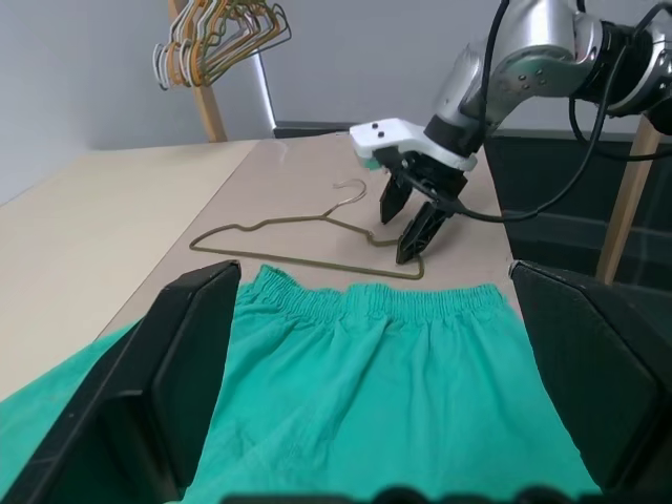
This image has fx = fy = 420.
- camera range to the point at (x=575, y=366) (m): 0.08
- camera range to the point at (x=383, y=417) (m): 0.27
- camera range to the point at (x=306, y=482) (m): 0.24
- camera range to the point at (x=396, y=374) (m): 0.29
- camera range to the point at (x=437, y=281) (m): 0.38
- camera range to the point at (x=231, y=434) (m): 0.27
